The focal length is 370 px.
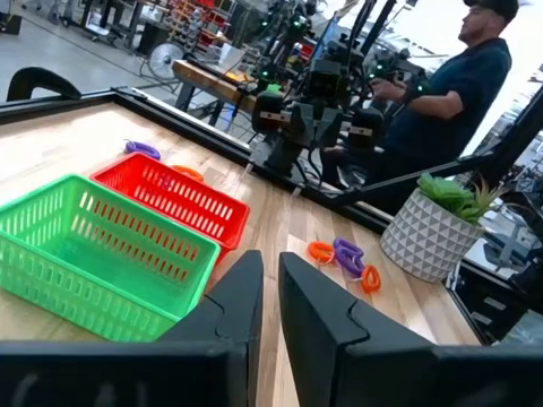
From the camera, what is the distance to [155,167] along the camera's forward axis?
1.383ft

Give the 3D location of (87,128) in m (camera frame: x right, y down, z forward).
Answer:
(-0.289, -0.118, 0.553)

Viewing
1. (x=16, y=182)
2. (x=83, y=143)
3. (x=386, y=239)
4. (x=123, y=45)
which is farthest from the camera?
(x=123, y=45)

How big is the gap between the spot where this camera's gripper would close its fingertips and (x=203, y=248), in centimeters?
22.6

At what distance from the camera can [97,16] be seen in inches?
155.74

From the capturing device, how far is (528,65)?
3099 mm

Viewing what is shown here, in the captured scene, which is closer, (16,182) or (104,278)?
(104,278)

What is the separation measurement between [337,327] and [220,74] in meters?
1.97

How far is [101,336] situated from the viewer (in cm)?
24.7

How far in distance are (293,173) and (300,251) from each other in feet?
0.88

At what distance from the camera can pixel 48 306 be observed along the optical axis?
0.800 ft

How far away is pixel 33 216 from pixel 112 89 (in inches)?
22.22

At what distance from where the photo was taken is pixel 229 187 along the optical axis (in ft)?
2.03

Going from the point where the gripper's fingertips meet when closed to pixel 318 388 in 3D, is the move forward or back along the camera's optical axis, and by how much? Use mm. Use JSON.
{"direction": "back", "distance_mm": 37}

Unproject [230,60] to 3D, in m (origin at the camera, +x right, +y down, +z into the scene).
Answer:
(-0.270, -0.922, 2.351)

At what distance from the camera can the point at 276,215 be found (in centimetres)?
60.7

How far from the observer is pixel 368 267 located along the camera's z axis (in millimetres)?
544

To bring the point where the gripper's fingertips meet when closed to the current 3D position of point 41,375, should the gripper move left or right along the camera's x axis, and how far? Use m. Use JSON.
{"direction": "left", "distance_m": 0.024}

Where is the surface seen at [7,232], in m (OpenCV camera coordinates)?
(-0.184, 0.020, 0.240)

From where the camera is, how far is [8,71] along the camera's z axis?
276.6cm

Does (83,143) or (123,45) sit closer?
(83,143)

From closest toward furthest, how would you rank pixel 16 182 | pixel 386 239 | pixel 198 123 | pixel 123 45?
pixel 16 182 → pixel 386 239 → pixel 198 123 → pixel 123 45

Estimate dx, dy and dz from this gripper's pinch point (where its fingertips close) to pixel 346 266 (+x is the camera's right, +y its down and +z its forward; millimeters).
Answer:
(107, 72, 435)

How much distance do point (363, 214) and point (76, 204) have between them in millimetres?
583

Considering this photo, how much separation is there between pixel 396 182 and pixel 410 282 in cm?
20.6

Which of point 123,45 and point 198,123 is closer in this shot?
point 198,123

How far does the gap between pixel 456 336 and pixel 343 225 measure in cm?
26.8
